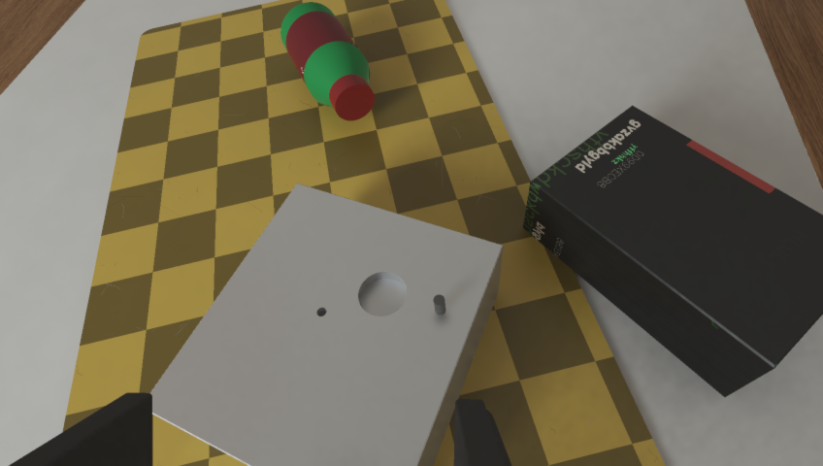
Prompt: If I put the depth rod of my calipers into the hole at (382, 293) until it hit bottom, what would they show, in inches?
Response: 0.3 inches

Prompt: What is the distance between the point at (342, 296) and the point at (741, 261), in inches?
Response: 7.2 inches

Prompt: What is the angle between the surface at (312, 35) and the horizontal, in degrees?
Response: 13°

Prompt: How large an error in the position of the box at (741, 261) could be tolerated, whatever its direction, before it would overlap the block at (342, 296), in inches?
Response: 1.6 inches

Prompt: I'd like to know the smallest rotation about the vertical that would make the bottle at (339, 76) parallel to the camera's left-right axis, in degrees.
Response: 64°

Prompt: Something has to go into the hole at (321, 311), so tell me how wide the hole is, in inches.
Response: 0.2 inches

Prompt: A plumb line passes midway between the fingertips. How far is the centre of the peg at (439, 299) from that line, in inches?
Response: 2.9 inches

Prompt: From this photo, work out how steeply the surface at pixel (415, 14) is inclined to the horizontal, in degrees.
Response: 0°

